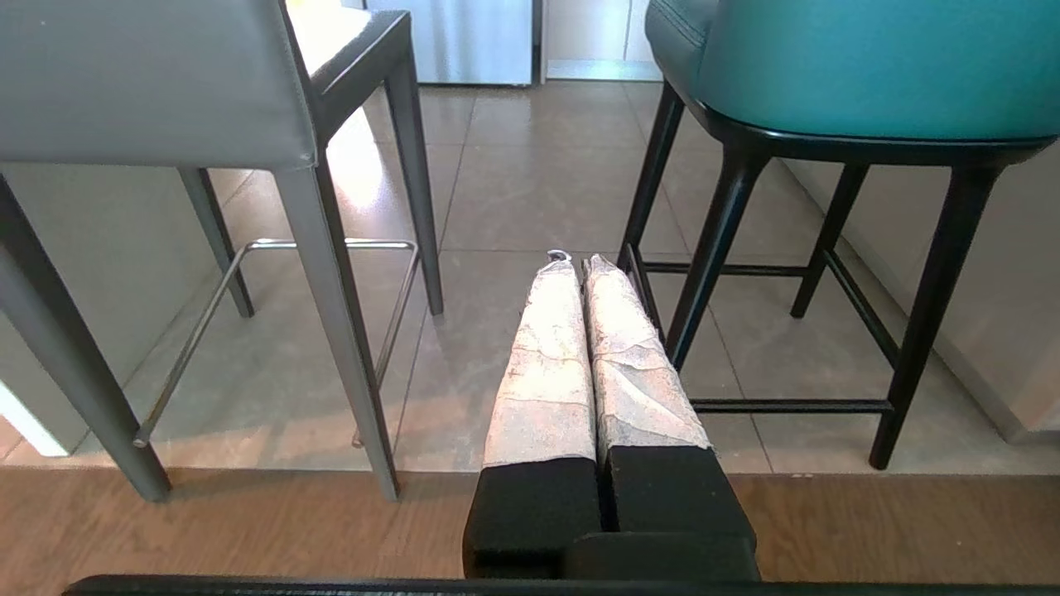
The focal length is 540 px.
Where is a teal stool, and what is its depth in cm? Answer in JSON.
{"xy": [869, 65], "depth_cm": 44.7}
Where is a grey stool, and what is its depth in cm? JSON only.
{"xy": [150, 78], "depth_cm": 41.3}
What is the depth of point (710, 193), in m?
1.536
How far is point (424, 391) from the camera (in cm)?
96.1
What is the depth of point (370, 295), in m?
1.158
